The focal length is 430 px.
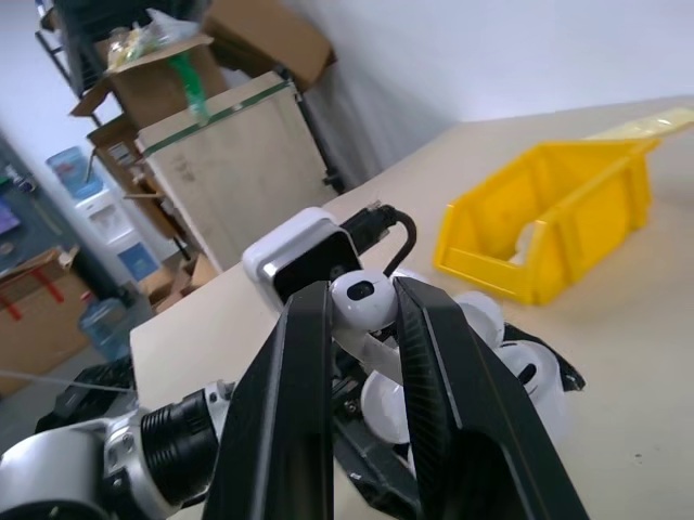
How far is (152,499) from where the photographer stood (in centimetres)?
23.1

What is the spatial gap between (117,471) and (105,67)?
1.36 meters

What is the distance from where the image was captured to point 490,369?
6.7 centimetres

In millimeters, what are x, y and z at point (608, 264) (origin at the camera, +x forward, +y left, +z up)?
(356, -220, -4)

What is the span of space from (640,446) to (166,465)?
0.26 metres

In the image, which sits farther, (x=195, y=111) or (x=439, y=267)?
(x=195, y=111)

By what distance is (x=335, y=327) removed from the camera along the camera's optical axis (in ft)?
0.33

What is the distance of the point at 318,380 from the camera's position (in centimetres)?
6.5

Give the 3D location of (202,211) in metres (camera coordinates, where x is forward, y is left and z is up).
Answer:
(1.110, 0.365, 0.125)

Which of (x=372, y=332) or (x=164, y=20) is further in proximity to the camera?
(x=164, y=20)

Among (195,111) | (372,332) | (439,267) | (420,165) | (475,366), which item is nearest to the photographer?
(475,366)

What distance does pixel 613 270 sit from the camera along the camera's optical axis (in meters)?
0.35

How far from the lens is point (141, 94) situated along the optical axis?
100.8cm

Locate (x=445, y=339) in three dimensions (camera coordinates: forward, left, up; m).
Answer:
(0.072, -0.017, -0.013)

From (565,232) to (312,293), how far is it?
0.978 ft

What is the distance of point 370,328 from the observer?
9.8 centimetres

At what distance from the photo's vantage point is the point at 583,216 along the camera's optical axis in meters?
0.34

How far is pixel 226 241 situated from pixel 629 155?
0.97m

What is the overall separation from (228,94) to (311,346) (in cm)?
112.5

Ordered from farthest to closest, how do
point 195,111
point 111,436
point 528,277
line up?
point 195,111 → point 528,277 → point 111,436

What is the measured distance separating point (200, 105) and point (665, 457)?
3.441 feet

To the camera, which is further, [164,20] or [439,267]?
[164,20]

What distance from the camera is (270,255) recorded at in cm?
19.0
